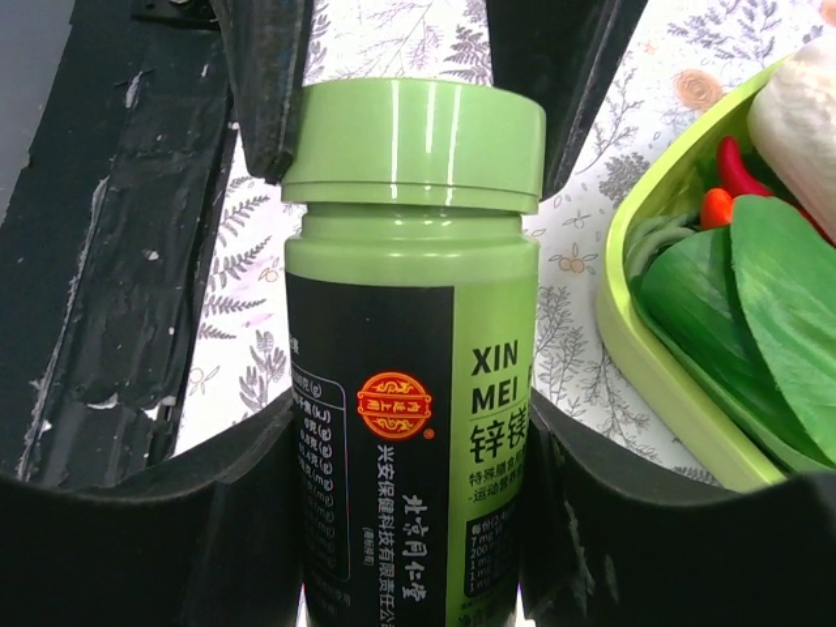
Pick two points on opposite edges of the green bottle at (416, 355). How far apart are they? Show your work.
Physical size ≈ 4.4 cm
Edges: (291, 349), (532, 361)
Size in pixels = √((532 − 291)² + (361 − 349)²) = 241 px
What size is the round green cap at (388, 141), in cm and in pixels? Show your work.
Physical size ≈ 4.2 cm
Edges: (299, 137), (544, 149)
Size in pixels = √((544 − 299)² + (149 − 137)²) = 245 px
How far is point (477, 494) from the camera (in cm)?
9.1
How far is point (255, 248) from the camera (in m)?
0.320
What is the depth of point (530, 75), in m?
0.106
